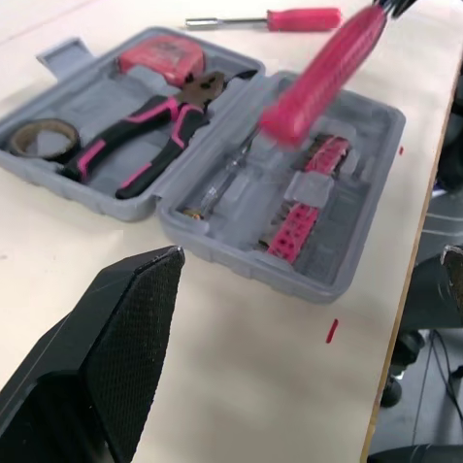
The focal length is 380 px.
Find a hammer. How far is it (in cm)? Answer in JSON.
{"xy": [322, 70], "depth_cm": 19.4}
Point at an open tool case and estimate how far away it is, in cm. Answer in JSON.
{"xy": [366, 143], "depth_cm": 30.8}
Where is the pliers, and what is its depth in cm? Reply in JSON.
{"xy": [117, 137], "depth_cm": 26.3}
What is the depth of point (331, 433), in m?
0.182
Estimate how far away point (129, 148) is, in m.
0.265
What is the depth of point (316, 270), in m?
0.231
